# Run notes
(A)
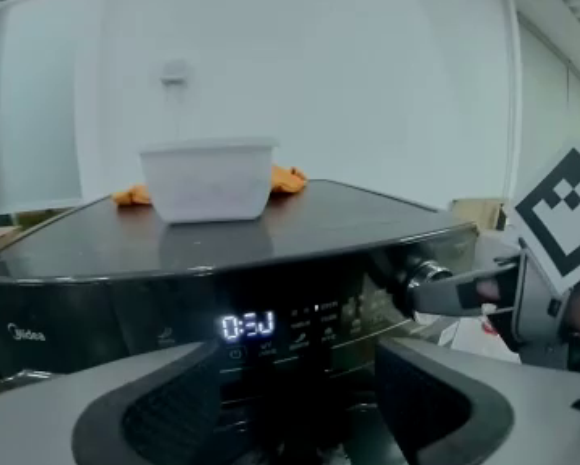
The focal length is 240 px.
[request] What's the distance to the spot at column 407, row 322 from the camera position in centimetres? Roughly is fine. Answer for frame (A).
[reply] Around 24 centimeters
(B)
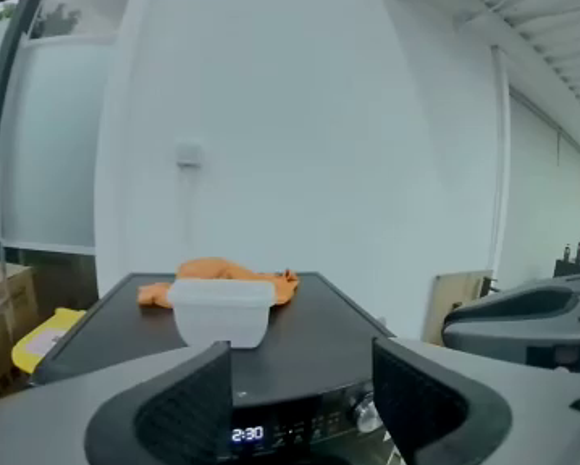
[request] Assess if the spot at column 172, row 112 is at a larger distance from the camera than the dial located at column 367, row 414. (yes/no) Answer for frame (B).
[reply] Yes
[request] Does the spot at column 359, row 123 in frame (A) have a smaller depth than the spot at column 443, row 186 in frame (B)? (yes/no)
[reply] Yes
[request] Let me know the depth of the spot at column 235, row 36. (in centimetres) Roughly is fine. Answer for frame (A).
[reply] Around 74 centimeters
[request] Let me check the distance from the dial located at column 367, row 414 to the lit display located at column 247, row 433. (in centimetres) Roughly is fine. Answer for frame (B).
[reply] Around 17 centimeters
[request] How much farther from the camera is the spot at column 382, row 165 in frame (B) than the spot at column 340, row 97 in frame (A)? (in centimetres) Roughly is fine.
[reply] 23 centimeters
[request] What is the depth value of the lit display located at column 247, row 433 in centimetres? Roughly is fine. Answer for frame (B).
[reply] Around 27 centimeters
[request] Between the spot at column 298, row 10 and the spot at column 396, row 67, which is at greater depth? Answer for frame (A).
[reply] The spot at column 396, row 67
